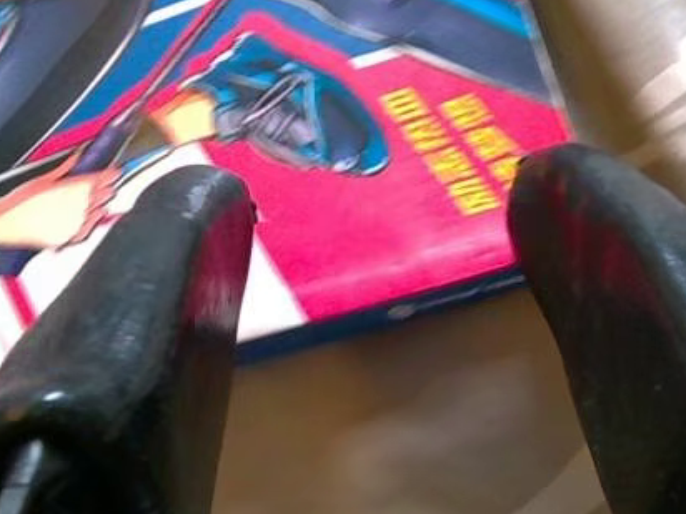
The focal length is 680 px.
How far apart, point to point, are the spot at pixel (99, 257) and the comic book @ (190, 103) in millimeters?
Close to 69 millimeters.
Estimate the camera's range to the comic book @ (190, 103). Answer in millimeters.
It's 131 millimeters away.
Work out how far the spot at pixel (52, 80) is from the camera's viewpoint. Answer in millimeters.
It's roughly 139 millimeters from the lens.
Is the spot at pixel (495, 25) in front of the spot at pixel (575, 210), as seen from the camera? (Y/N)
N.
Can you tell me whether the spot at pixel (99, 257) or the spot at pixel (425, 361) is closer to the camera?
The spot at pixel (99, 257) is nearer the lens.
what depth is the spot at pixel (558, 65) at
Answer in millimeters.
The camera is 119 millimeters from the spot at pixel (558, 65).
